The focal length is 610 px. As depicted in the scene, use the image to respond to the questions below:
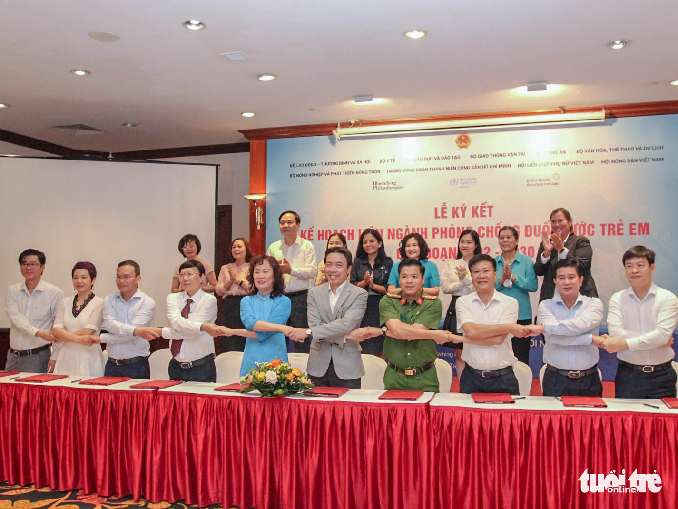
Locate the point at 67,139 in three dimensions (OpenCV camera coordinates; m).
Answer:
(-3.47, -1.47, 7.75)

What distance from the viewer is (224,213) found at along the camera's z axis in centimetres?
820

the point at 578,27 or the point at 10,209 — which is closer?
the point at 578,27

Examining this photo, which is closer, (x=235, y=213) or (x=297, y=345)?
(x=297, y=345)

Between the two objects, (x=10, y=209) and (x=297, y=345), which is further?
(x=10, y=209)

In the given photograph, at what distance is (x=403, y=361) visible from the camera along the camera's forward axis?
361 centimetres

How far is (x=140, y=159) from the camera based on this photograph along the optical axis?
27.4 feet

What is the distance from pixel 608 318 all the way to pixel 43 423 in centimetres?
340

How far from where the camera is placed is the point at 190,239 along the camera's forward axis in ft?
19.8

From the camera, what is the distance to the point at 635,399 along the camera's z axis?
3.24 metres

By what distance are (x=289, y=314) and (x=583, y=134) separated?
3.98 meters

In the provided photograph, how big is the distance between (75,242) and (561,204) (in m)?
5.30

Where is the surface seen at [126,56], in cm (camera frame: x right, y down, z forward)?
(-166, -154, 472)

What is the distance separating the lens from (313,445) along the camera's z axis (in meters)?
3.12

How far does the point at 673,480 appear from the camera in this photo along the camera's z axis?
270 centimetres

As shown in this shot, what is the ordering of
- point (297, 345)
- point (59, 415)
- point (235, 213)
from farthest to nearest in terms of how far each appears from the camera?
point (235, 213) → point (297, 345) → point (59, 415)

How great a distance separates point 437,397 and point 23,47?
12.9 feet

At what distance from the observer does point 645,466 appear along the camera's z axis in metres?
2.77

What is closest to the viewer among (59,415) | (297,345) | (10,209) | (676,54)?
(59,415)

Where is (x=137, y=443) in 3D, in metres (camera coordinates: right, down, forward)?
(-1.13, 1.06, 3.40)

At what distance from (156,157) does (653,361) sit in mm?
7003

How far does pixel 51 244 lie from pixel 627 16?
5.95 meters

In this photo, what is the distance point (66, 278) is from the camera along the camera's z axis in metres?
6.72
